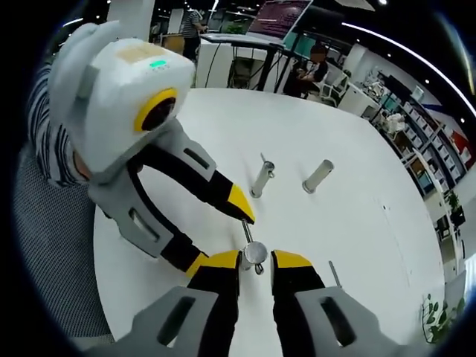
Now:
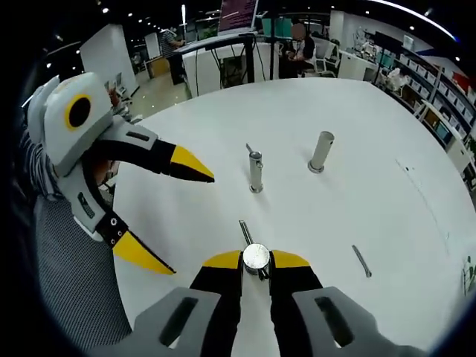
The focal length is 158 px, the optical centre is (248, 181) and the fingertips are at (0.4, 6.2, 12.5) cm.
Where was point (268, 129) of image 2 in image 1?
[275, 142]
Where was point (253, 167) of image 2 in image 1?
[263, 175]
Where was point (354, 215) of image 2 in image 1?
[334, 236]
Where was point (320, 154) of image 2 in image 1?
[316, 178]
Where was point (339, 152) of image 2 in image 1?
[332, 180]
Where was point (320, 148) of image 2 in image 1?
[318, 173]
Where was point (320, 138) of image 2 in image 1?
[321, 165]
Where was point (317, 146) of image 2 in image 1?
[316, 171]
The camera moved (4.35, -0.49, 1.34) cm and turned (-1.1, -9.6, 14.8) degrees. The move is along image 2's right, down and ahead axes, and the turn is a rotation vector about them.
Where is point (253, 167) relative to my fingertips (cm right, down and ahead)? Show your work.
In image 1: (263, 175)
Lens distortion: small
Without the rotation = (263, 175) rotated by (1.1, 9.6, -14.8) degrees = (288, 165)
Shift in x = 288 - 253 = 35 px
Pixels from centre = 288 - 248 = 40 px
Depth = (focal length · move right - pixels from centre · move ahead) / shift = (158 · 4.35 - 40 · 1.34) / 35 = (687.3 - 53.6) / 35 = 633.7 / 35 = 18.1 cm
Right of the camera = (x - centre x) · depth / focal length = (253 - 248) · 18.1 / 158 = 0.6 cm
Down from the camera = (y - centre y) · depth / focal length = (167 - 181) · 18.1 / 158 = -1.6 cm
From the fingertips = (right, down, depth) - fingertips = (0.6, -1.6, 18.1) - (0.4, 6.2, 12.5) = (0.2, -7.8, 5.6) cm
If I closed now, would that point be between the fingertips? no
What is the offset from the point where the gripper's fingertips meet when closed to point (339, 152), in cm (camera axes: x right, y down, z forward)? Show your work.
In image 1: (332, 180)
Lens distortion: too large to triangulate
Depth ≈ 24.8 cm
Right of the camera ≈ 16.6 cm
Down from the camera ≈ -5.2 cm
From the fingertips = (right, down, depth) - fingertips = (16.6, -5.2, 24.8) - (0.4, 6.2, 12.5) = (16.2, -11.4, 12.3) cm
If I closed now, would that point be between the fingertips? no
